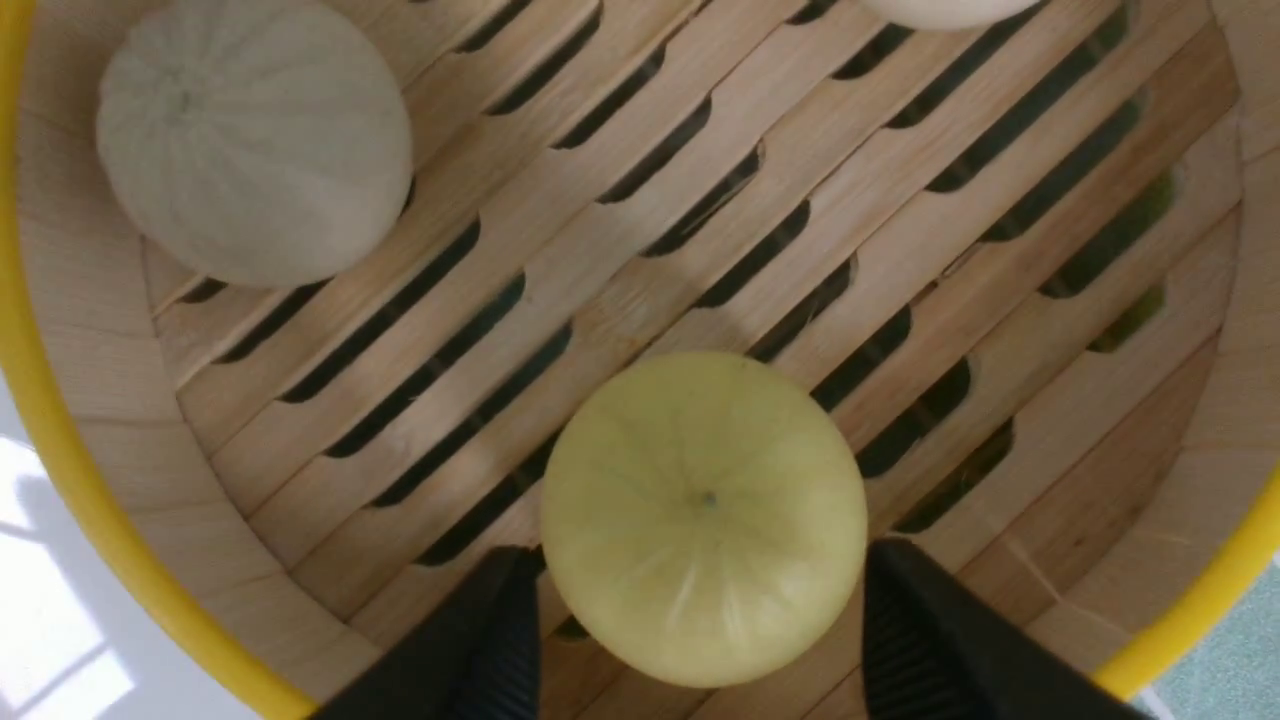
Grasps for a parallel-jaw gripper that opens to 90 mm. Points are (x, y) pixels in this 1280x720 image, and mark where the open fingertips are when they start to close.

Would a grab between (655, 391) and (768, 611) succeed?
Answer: No

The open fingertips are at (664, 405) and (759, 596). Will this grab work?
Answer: No

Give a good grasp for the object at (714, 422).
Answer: [[504, 462], [907, 543]]

